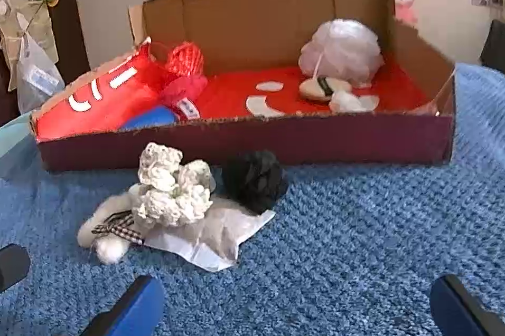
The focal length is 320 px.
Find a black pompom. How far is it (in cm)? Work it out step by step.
Location: (255, 178)
Edges: (242, 155), (264, 212)
Span in pixels = sqrt((264 - 242)**2 + (212 - 155)**2) = 61 px
Physical span ~ 3.4 cm
Distance = focal length * physical span / span in pixels = 320 * 3.4 / 61 = 17.8 cm
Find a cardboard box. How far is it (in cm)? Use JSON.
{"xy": [242, 141], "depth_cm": 20.7}
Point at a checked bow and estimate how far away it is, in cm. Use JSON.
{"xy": [110, 231], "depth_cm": 16.5}
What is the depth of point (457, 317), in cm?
8.3
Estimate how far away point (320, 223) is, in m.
0.175
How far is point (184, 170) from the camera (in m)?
0.185
